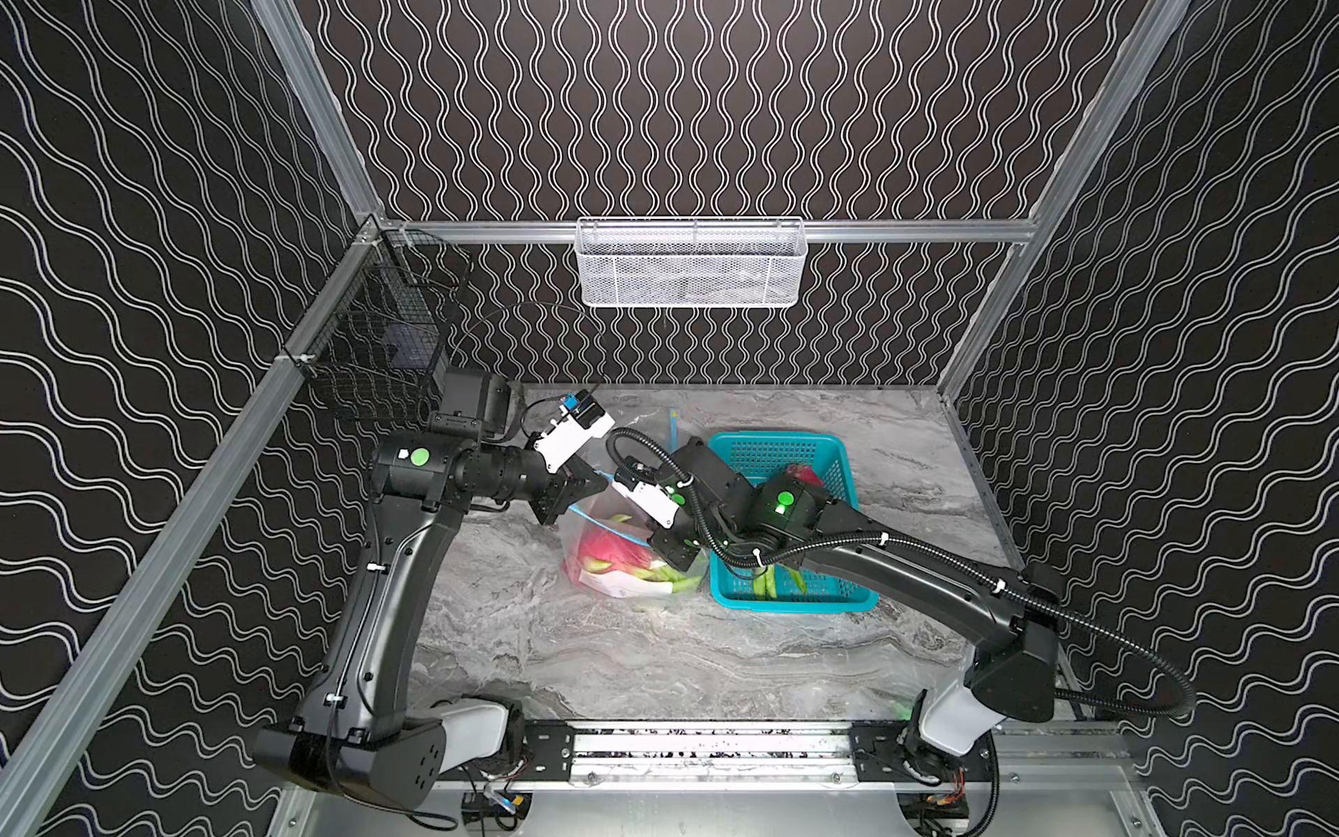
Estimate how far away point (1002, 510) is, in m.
1.069
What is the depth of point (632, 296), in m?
0.915
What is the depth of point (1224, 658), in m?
0.617
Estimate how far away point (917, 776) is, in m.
0.732
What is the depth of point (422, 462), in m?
0.438
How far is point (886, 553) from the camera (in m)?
0.465
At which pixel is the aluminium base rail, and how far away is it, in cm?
(648, 756), 77.1 cm
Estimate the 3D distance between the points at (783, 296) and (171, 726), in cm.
100.4
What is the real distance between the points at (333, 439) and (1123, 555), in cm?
122.6
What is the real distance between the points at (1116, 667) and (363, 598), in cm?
100.4
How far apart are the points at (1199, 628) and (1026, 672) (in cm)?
45.1
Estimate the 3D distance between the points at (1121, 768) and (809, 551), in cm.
70.3
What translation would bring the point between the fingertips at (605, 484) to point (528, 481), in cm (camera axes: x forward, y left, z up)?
-10.6, 6.9, 1.2
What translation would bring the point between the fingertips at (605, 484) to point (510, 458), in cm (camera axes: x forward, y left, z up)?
-11.6, 8.5, 3.7
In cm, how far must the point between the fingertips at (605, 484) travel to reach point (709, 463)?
18.9
